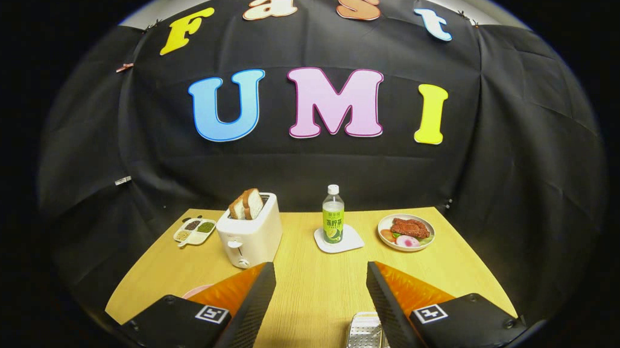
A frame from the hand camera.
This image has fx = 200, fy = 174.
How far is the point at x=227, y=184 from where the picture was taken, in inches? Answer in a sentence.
The camera is separated from the point at x=227, y=184 by 32.4 inches.
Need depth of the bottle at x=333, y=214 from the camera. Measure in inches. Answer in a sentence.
The bottle at x=333, y=214 lies at roughly 20.3 inches from the camera.
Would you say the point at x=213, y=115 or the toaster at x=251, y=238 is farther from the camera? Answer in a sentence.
Between the point at x=213, y=115 and the toaster at x=251, y=238, the more distant from the lens is the point at x=213, y=115.
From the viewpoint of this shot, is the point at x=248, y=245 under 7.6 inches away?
no
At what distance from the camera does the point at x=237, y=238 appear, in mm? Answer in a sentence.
From the viewpoint of this photo, the point at x=237, y=238 is 418 millimeters away.
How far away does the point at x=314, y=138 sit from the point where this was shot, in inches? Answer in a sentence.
The camera is separated from the point at x=314, y=138 by 29.3 inches.
